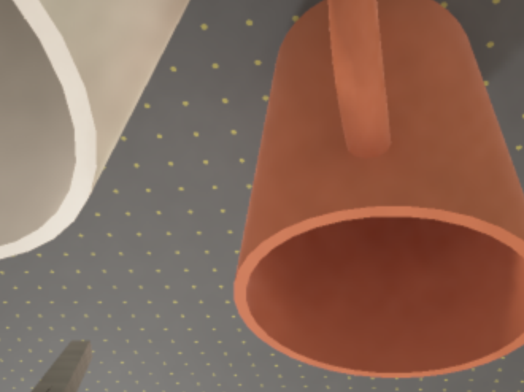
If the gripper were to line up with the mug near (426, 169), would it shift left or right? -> right
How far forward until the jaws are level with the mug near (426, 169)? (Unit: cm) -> 2.1
